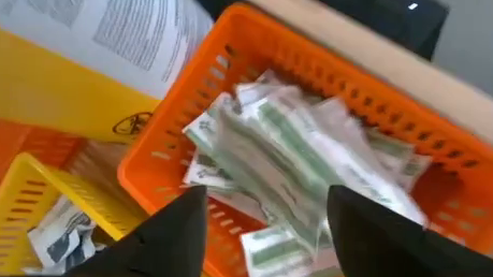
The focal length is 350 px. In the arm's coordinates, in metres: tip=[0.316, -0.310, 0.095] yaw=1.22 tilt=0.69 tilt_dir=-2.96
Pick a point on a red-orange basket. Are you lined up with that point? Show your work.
Red-orange basket: at (477, 191)
Where the gripper would land if lowered vertically: (311, 203)
Gap right in the image ≈ 0.069 m
Gap up in the image ≈ 0.004 m
Image right, in the arm's axes = (cos(yaw), sin(yaw)) = (cos(1.22), sin(1.22)) = (0.344, 0.939)
Image up, in the arm's axes = (-sin(yaw), cos(yaw)) = (-0.939, 0.344)
Move = gap right * image right + gap up * image up = 0.069 * (0.344, 0.939) + 0.004 * (-0.939, 0.344) = (0.020, 0.066) m
Goal = tip + move = (0.316, -0.310) + (0.020, 0.066) = (0.336, -0.244) m
Distance to move = sqrt(0.020^2 + 0.066^2) = 0.069 m
Lined up (within 0.02 m)? 0.069 >= 0.02, so no
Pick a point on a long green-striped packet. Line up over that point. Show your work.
Long green-striped packet: at (287, 271)
Where the gripper would land if lowered vertically: (311, 203)
Gap right in the image ≈ -0.011 m
Gap up in the image ≈ -0.029 m
Image right, in the arm's axes = (cos(yaw), sin(yaw)) = (cos(1.22), sin(1.22)) = (0.344, 0.939)
Image up, in the arm's axes = (-sin(yaw), cos(yaw)) = (-0.939, 0.344)
Move = gap right * image right + gap up * image up = -0.011 * (0.344, 0.939) + (-0.029) * (-0.939, 0.344) = (0.023, -0.020) m
Goal = tip + move = (0.316, -0.310) + (0.023, -0.020) = (0.339, -0.330) m
Distance to move = sqrt(0.023^2 + (-0.020)^2) = 0.030 m
Lined up before moving (within 0.02 m)? 0.030 >= 0.02, so no
